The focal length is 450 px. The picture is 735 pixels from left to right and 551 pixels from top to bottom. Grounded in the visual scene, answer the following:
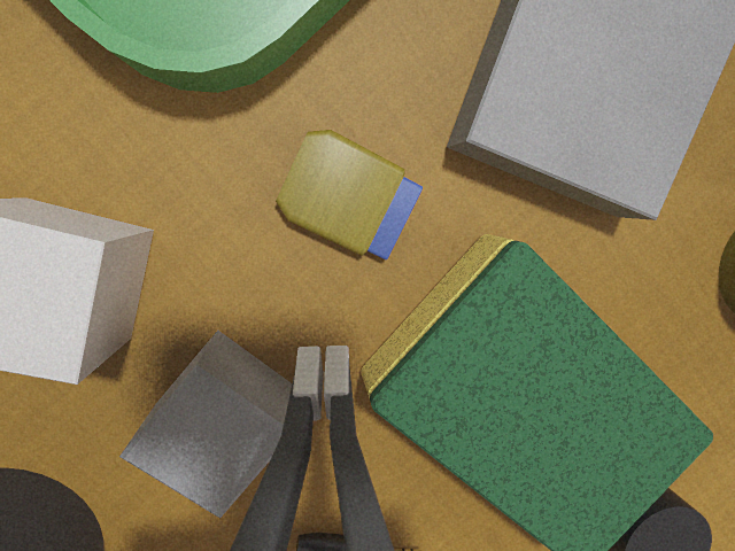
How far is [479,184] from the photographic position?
0.513 feet

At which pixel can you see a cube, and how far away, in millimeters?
(214,426), 124 millimeters

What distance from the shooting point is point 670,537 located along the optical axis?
0.529 ft

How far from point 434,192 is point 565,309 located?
5.7 centimetres

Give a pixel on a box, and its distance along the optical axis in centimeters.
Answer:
(595, 95), 13.5 centimeters

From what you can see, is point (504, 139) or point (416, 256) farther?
point (416, 256)

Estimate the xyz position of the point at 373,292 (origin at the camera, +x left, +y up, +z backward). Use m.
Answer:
(-0.002, -0.006, -0.158)

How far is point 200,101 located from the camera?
0.139m

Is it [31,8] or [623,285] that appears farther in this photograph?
[623,285]

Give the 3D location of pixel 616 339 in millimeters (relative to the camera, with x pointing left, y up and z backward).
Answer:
(-79, -20, -143)

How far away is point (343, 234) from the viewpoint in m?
0.144

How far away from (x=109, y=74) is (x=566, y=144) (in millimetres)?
140

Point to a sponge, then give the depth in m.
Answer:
(533, 400), 0.143 m

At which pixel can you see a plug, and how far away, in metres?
[347, 194], 0.142 metres

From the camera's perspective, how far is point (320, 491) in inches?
6.67

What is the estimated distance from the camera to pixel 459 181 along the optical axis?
0.509 ft

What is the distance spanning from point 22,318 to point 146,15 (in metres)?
0.091

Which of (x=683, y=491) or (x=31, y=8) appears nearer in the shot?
(x=31, y=8)

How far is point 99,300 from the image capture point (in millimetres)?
114

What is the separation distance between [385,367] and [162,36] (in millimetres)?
121

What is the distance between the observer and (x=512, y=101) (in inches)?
5.21

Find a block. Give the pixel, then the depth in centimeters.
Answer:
(66, 288), 10.8 centimeters
